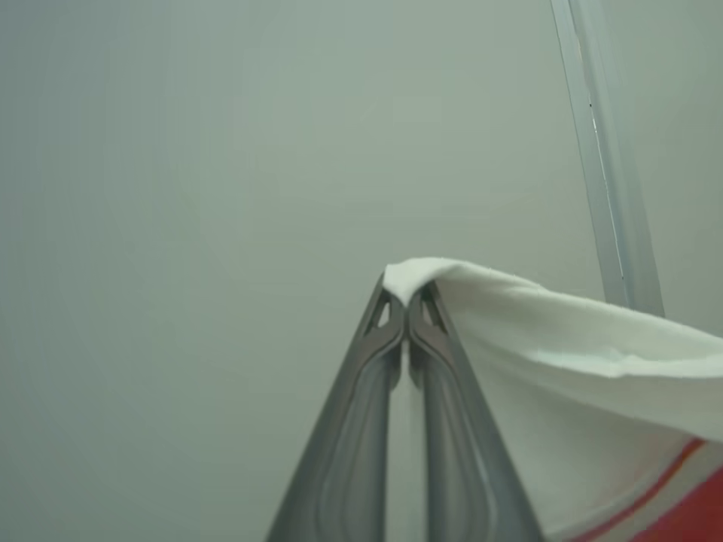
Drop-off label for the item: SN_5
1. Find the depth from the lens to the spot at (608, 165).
about 45.6cm
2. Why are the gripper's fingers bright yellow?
They aren't yellow; they're dark grey.
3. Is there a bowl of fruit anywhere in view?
No, there's no fruit bowl.
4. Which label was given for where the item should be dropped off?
The drop-off label is SN_5.
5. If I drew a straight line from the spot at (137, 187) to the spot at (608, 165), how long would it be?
about 59.1cm
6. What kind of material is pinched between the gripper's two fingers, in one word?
Fabric
